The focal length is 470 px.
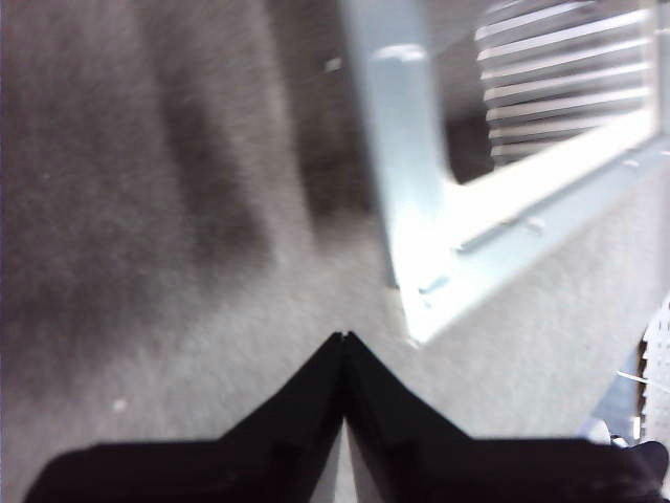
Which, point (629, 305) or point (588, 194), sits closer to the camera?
point (588, 194)

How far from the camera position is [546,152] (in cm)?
21.4

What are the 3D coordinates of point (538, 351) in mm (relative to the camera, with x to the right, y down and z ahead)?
(133, 68, 324)

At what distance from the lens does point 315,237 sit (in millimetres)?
179

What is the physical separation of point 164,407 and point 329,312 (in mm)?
69

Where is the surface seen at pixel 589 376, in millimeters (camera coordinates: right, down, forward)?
(207, 104, 400)

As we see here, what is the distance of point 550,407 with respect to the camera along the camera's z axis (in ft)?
1.144

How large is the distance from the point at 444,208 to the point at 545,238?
0.237 ft

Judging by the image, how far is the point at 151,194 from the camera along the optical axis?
136mm

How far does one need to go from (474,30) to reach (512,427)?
0.238 meters

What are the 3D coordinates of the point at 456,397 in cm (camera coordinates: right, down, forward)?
(6.2, 7.9, 25.9)

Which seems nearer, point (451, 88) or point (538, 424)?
point (451, 88)

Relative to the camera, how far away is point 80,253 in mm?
125

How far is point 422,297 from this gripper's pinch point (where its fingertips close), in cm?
3.9

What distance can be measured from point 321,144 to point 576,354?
29.8cm

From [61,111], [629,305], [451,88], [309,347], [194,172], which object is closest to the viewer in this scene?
[61,111]

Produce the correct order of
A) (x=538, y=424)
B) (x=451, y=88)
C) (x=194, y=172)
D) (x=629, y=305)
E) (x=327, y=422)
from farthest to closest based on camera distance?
1. (x=629, y=305)
2. (x=538, y=424)
3. (x=451, y=88)
4. (x=194, y=172)
5. (x=327, y=422)

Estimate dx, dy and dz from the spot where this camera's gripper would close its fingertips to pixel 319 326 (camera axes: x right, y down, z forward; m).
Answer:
(-0.010, -0.001, 0.062)

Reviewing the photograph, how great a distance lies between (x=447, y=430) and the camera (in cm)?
8.0

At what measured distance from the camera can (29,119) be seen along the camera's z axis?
11.5 centimetres

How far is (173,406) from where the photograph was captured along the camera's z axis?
14.7 cm

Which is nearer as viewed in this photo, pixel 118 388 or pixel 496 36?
pixel 118 388

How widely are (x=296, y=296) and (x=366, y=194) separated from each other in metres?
0.052

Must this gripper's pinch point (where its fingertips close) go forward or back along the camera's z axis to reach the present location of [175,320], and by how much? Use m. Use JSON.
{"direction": "forward", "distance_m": 0.021}

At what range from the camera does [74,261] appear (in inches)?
4.89

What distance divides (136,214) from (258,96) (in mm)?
55

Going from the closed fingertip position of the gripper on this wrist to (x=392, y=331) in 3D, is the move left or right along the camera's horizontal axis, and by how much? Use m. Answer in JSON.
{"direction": "right", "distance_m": 0.021}
